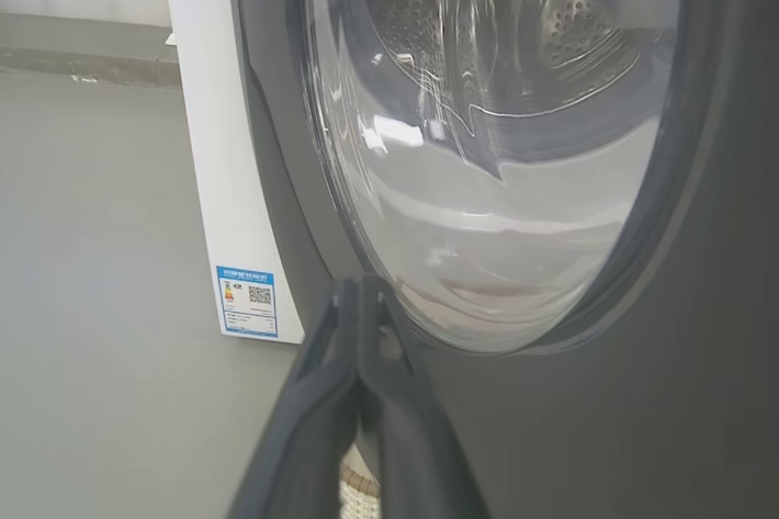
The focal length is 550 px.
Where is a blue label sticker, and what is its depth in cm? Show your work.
Position in the image: (244, 284)
Endpoints: (221, 303), (274, 300)
Size in the image = √((274 − 221)² + (303 − 300)²) = 53 px
Real size ≈ 6.2 cm
Distance from the camera = focal length × real size ÷ size in the image = 550 × 6.2 ÷ 53 = 64.3 cm
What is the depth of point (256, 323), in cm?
62.6
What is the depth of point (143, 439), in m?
0.551
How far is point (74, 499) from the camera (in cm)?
49.8
